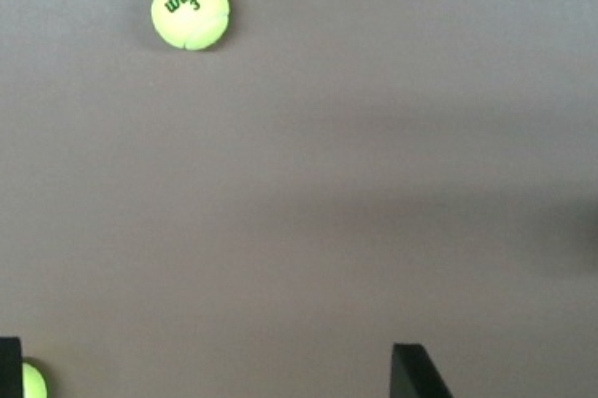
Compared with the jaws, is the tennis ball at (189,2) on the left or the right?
From what I can see, left.
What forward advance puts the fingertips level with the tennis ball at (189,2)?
About 0.380m.
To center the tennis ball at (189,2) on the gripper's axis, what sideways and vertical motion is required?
Go 0.039m left and 0.148m up.
